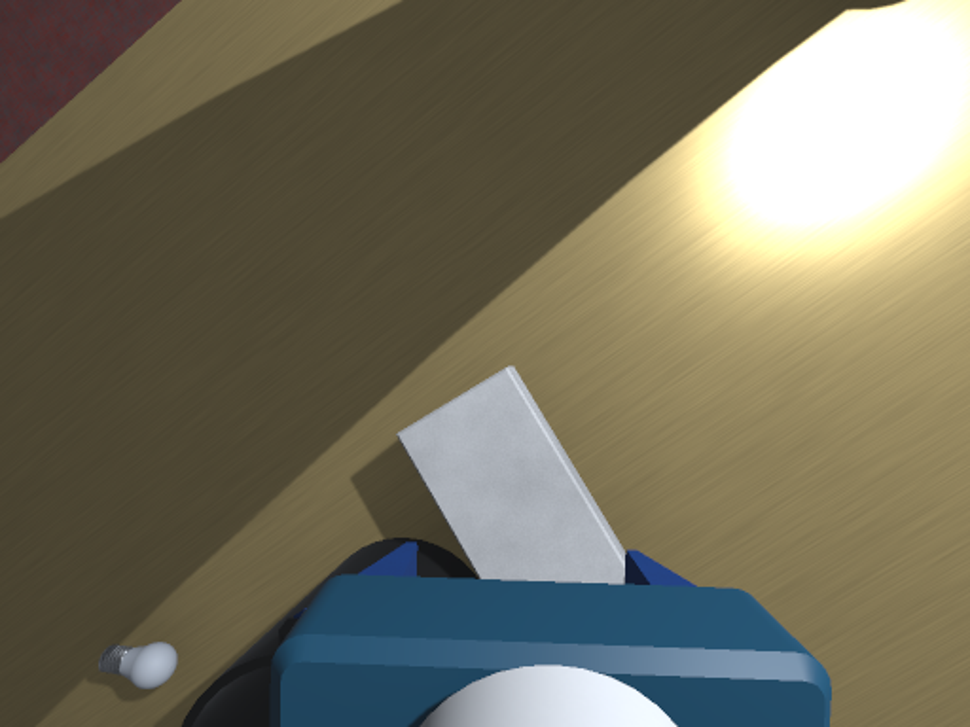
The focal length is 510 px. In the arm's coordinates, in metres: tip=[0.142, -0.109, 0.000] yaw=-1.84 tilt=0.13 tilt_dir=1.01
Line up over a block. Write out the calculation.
Block: pixel (512, 489)
Where the gripper would land: (527, 530)
Error right in the image ≈ -0.006 m
Error up in the image ≈ 0.015 m
Image right, in the arm's axes = (cos(yaw), sin(yaw)) = (cos(-1.84), sin(-1.84)) = (-0.266, -0.964)
Image up, in the arm's axes = (-sin(yaw), cos(yaw)) = (0.964, -0.266)
Move = error right × image right + error up × image up = -0.006 × (-0.266, -0.964) + 0.015 × (0.964, -0.266) = (0.016, 0.002) m
New position = tip + move = (0.142, -0.109) + (0.016, 0.002) = (0.158, -0.107) m
Length of the move = √(0.016² + 0.002²) = 0.016 m
Lined up before moving (within 0.02 m)? 0.016 < 0.02, so yes
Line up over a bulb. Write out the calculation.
Bulb: pixel (141, 663)
Where the gripper would land: (527, 530)
Error right in the image ≈ -0.177 m
Error up in the image ≈ -0.080 m
Image right, in the arm's axes = (cos(yaw), sin(yaw)) = (cos(-1.84), sin(-1.84)) = (-0.266, -0.964)
Image up, in the arm's axes = (-sin(yaw), cos(yaw)) = (0.964, -0.266)
Move = error right × image right + error up × image up = -0.177 × (-0.266, -0.964) + (-0.080) × (0.964, -0.266) = (-0.030, 0.192) m
New position = tip + move = (0.142, -0.109) + (-0.030, 0.192) = (0.112, 0.083) m
Length of the move = √((-0.030)² + 0.192²) = 0.194 m
Lined up before moving (within 0.02 m)? 0.194 ≥ 0.02, so no
